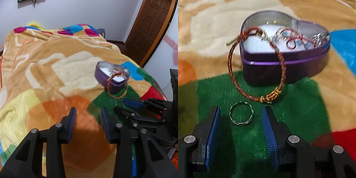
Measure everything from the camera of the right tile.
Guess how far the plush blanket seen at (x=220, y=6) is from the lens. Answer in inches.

9.1

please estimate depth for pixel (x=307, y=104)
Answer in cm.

13.0

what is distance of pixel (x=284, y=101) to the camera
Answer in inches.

5.4

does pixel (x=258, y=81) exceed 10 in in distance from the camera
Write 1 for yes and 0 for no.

0

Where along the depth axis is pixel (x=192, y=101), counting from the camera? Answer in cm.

13.6

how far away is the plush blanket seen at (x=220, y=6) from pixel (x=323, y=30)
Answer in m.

0.188

